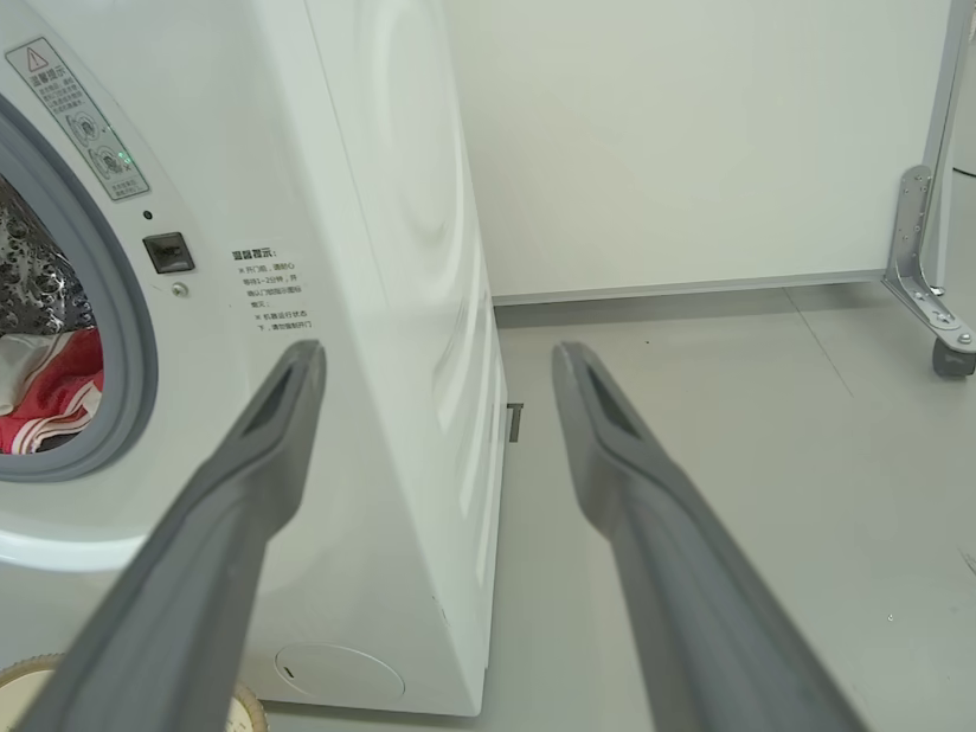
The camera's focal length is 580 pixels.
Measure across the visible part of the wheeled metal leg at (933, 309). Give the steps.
True size ≈ 25.5 cm
Edges: (899, 196), (953, 375)
Size in the image = √((953 − 899)² + (375 − 196)²) = 187 px
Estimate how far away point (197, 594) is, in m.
0.06
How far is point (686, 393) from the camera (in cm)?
82.4
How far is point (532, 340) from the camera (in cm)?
101.8
